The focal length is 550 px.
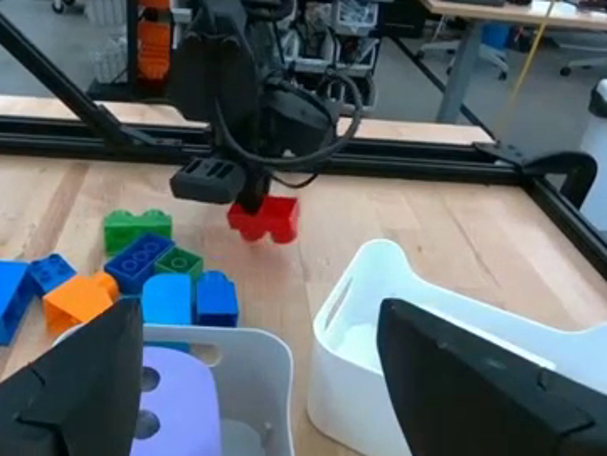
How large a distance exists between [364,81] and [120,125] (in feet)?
5.933

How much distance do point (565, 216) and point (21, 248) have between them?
22.64 inches

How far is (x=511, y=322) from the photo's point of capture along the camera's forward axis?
41.4 centimetres

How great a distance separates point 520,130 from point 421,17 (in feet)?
3.752

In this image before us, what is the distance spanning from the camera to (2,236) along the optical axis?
482 mm

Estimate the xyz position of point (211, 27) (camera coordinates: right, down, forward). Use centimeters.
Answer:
(-5.9, -12.7, 33.9)

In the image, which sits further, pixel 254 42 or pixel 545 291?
pixel 545 291

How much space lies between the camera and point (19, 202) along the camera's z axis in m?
0.531

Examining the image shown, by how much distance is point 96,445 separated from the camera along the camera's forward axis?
0.236 ft

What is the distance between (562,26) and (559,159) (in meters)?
1.669

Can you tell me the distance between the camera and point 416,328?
9.4cm

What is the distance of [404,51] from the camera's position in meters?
3.991

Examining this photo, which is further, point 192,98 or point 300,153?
point 300,153

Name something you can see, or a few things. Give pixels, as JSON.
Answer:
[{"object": "black frame rail", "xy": [179, 132]}]

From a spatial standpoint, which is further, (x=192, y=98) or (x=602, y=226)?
(x=602, y=226)

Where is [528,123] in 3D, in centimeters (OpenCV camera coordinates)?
(119.1, -56.2, 315.5)

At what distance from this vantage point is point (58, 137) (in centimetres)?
63.0

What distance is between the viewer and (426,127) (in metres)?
0.825
